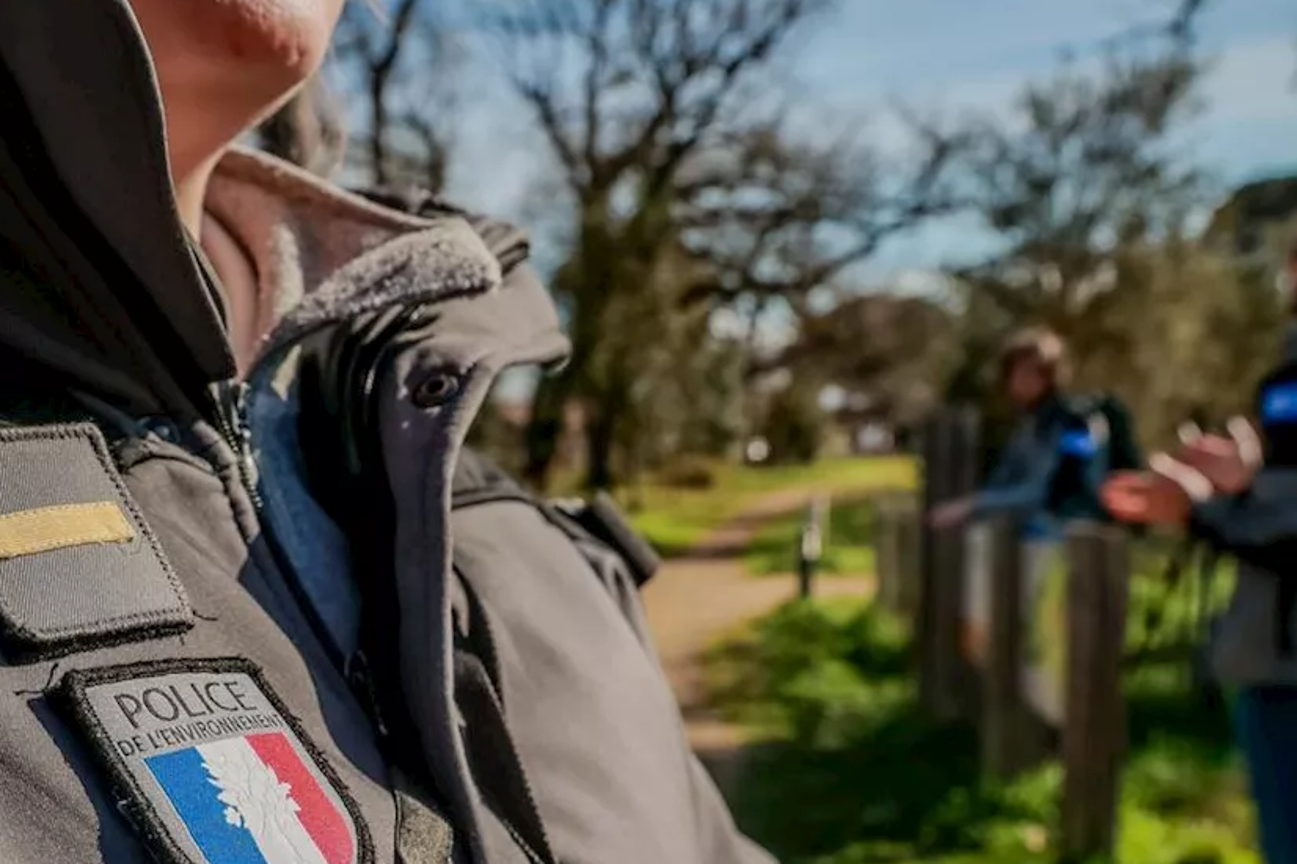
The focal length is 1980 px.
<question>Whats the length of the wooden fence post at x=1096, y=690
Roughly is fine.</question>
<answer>0.7 metres</answer>
